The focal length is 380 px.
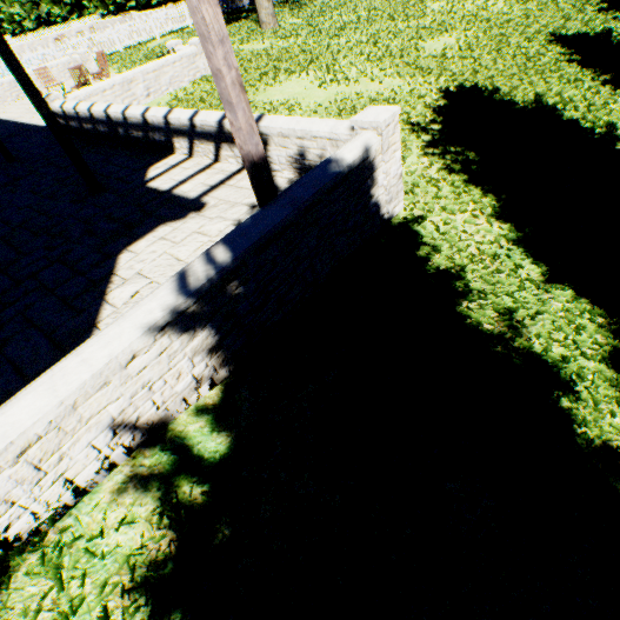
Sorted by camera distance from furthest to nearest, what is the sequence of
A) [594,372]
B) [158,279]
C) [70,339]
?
1. [158,279]
2. [70,339]
3. [594,372]

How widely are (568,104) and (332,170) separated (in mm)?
6838

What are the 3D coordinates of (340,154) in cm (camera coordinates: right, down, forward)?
(34, -172, 403)

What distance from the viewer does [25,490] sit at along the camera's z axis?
260 centimetres

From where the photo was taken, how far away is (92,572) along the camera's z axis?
2.52 meters

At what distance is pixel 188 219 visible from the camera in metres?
5.52

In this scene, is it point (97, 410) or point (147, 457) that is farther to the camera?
point (147, 457)

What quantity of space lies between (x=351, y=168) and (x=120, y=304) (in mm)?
3039

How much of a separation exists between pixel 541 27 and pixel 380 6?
7.91 meters

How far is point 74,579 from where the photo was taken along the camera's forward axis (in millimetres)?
2576

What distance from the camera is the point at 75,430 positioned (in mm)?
2711

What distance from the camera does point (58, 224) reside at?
251 inches

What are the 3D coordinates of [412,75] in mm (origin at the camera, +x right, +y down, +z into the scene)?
(2666, -6103, 9295)

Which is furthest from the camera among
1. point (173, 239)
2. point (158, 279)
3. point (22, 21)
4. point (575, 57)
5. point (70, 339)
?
point (22, 21)

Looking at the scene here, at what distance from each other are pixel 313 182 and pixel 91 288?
310 centimetres

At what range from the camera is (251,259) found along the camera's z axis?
134 inches

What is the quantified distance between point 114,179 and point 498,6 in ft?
46.3

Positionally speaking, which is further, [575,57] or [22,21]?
[22,21]

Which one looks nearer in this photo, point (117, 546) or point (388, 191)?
point (117, 546)

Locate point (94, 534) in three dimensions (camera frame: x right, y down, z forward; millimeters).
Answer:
(-1462, 1518, 2740)

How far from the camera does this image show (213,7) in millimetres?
2641

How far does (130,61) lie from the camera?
60.5 ft

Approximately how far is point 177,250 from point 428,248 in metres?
3.35
